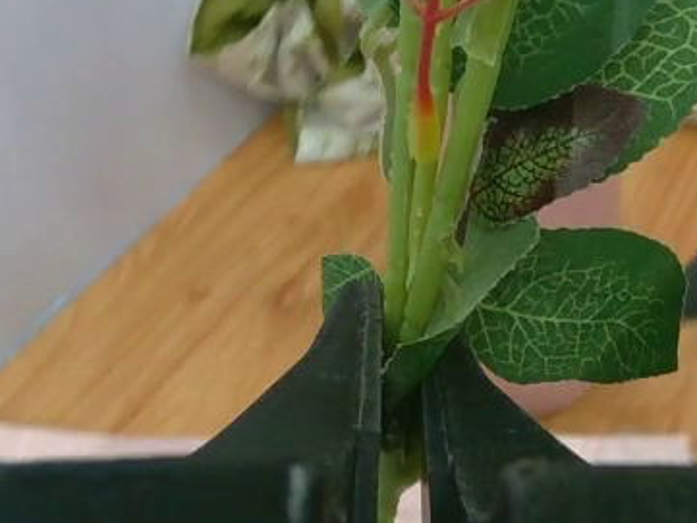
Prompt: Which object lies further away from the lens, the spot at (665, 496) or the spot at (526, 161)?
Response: the spot at (526, 161)

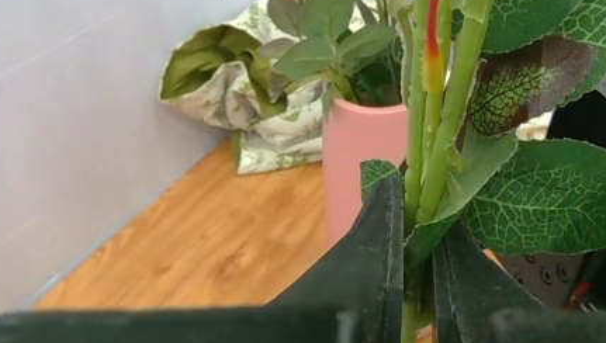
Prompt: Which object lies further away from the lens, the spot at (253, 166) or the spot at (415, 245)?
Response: the spot at (253, 166)

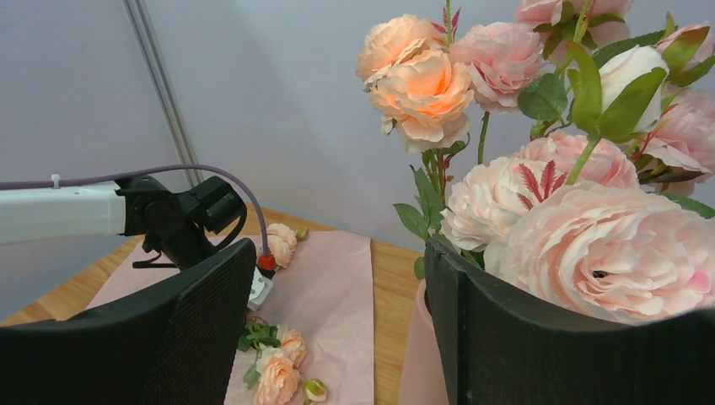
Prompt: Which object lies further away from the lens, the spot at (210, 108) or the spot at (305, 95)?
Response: the spot at (210, 108)

